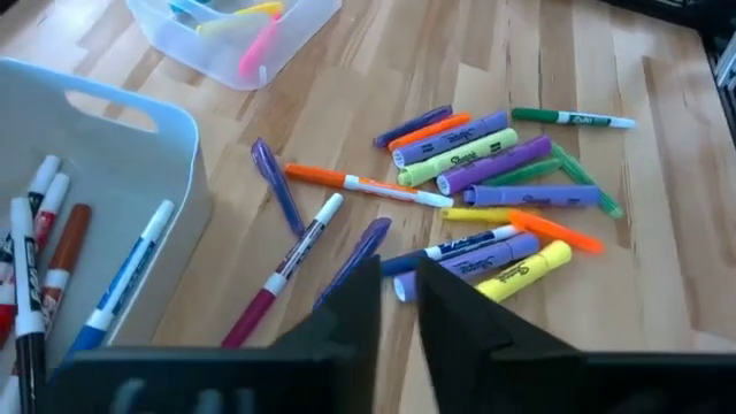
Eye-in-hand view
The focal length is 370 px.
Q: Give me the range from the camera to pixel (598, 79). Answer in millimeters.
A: Depth: 417 mm.
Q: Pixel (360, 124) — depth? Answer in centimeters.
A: Its depth is about 33.1 cm.
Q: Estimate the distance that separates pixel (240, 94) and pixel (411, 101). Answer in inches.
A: 6.1 in
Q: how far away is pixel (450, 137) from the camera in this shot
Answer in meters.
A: Approximately 0.321 m.
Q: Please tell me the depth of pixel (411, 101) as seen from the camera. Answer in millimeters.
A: Looks like 354 mm.
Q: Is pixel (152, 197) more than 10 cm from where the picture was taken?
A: Yes
